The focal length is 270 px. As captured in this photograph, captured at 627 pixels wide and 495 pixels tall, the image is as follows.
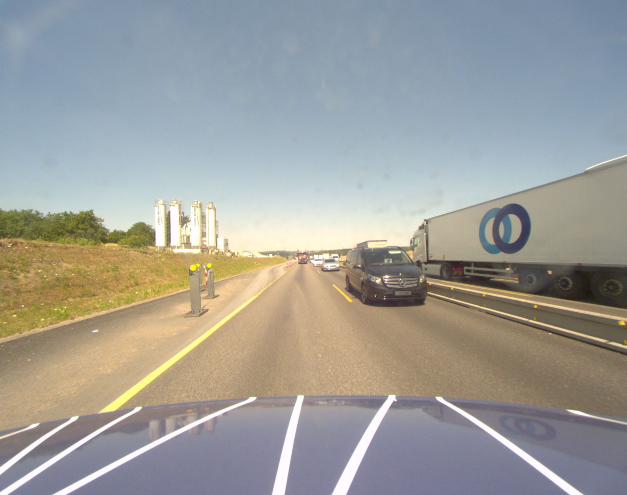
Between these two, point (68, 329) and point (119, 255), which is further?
point (119, 255)

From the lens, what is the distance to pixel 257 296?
39.2ft

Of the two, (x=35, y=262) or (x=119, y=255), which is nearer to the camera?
(x=35, y=262)

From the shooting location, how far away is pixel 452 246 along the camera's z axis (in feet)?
50.2

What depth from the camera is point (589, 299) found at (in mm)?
8242

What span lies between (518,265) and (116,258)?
22929 mm

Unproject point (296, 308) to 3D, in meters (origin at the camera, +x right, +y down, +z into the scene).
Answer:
(-0.63, 2.09, 9.16)

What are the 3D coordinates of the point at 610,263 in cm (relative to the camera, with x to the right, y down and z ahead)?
(790, 45, 763)

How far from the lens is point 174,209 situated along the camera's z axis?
7566 cm

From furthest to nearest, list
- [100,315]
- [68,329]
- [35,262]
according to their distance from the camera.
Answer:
[35,262] → [100,315] → [68,329]

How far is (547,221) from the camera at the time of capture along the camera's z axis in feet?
31.4

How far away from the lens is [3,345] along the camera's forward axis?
5685mm

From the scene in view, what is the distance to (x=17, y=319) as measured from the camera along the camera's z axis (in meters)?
8.35

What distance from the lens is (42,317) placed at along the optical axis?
9.05m

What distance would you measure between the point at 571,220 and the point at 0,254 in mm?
21854

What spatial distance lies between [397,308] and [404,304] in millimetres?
748

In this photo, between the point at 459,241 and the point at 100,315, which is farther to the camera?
the point at 459,241

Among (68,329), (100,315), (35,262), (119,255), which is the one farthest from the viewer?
(119,255)

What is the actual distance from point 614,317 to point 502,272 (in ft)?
20.1

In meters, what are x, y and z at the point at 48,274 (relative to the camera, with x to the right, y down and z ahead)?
(-12.50, 1.29, 12.00)

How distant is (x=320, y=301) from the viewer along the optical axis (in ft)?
34.0

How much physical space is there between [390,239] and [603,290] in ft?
89.6

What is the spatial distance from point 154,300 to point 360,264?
9511 mm
